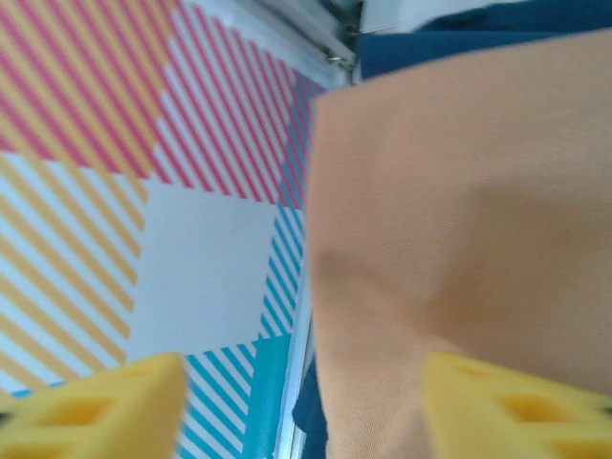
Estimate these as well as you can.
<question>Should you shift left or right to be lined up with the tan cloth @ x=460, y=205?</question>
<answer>Right.</answer>
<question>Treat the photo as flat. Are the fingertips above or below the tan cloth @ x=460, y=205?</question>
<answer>Below.</answer>
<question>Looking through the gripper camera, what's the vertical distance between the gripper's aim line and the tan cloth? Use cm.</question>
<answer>Up by 3.7 centimetres.</answer>
